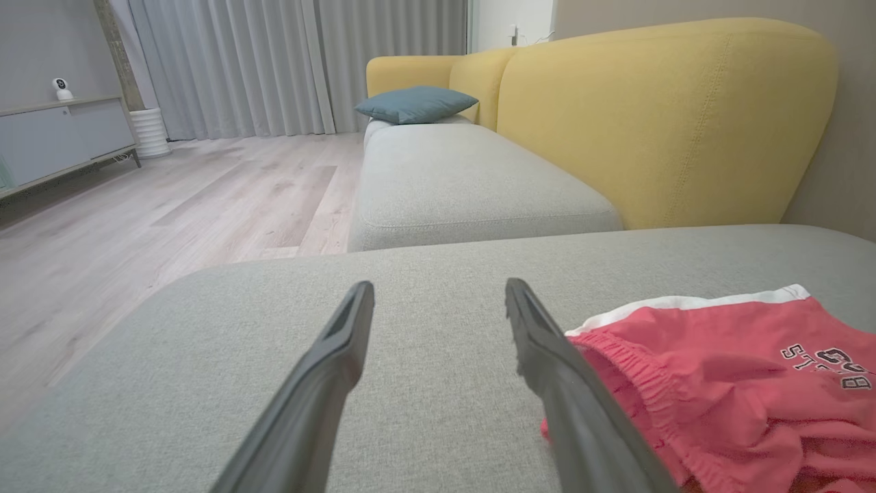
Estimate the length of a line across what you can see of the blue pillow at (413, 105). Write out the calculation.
Physical size: about 65.0 cm
Endpoints: (355, 108), (477, 102)
Apparent size = sqrt((477 - 355)^2 + (108 - 102)^2) = 122 px
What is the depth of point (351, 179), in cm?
204.2
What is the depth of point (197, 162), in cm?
247.6
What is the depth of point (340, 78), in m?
3.296
